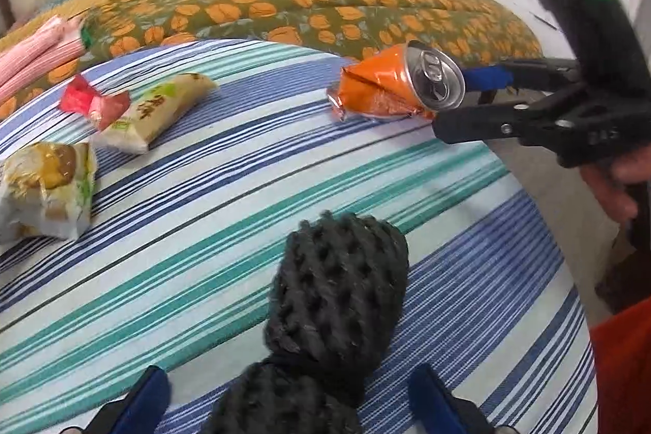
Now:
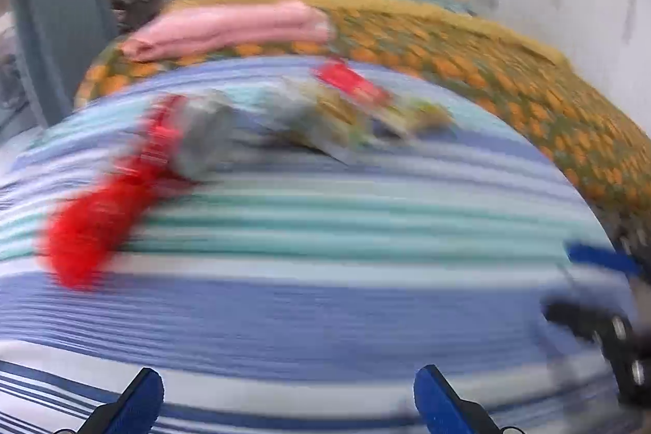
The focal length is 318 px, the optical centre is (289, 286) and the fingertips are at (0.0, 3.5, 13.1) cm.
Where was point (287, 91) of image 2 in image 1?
out of view
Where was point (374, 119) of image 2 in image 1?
[105, 146]
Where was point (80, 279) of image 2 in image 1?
out of view
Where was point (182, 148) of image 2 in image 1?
out of view
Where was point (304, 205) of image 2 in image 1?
[45, 334]
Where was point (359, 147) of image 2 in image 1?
[93, 202]
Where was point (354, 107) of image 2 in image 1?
[80, 144]
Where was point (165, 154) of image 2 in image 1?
out of view
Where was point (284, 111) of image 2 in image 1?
out of view
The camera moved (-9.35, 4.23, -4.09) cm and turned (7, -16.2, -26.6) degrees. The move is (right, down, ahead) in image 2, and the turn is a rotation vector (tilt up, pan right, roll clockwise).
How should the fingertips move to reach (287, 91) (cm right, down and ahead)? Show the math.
Same point in image 1: out of view, so can't triangulate
Depth ≈ 20.4 cm
Right of the camera ≈ -0.1 cm
Down from the camera ≈ -14.4 cm
Offset = (right, down, depth) − fingertips = (-0.1, -14.4, 20.4) − (0.0, 3.5, 13.1) = (-0.1, -17.9, 7.3) cm
Would the fingertips close on that exact spot? no
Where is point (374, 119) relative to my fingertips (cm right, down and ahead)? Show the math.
Same point in image 1: (105, 146)
Lens distortion: too large to triangulate
Depth ≈ 23.5 cm
Right of the camera ≈ 7.2 cm
Down from the camera ≈ -14.1 cm
Offset = (right, down, depth) − fingertips = (7.2, -14.1, 23.5) − (0.0, 3.5, 13.1) = (7.2, -17.6, 10.4) cm
Would the fingertips close on that exact spot? no
